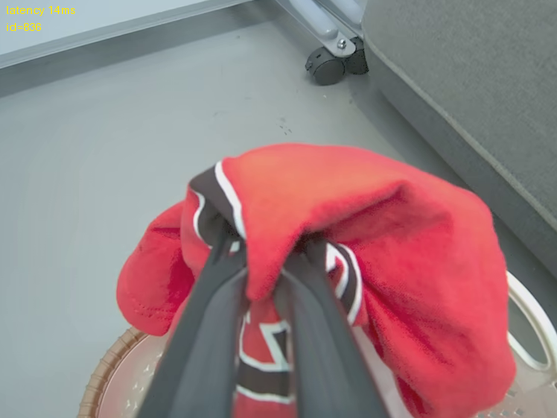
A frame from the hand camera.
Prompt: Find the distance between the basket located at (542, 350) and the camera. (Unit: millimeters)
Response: The camera is 275 mm from the basket located at (542, 350).

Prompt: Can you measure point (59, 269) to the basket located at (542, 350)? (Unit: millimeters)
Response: Estimated: 470 mm.

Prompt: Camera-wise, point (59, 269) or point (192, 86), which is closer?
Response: Should be point (59, 269).

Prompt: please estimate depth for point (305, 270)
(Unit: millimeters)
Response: The camera is 75 mm from point (305, 270).

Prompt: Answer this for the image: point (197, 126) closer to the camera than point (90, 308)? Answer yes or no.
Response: no

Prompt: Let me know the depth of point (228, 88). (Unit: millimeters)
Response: The camera is 584 mm from point (228, 88).

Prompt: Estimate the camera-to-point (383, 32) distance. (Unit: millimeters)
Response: I'd say 458 mm.

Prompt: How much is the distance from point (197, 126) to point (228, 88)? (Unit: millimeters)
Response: About 96 mm apart.

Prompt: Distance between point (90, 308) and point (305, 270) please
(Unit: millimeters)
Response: Approximately 398 mm.

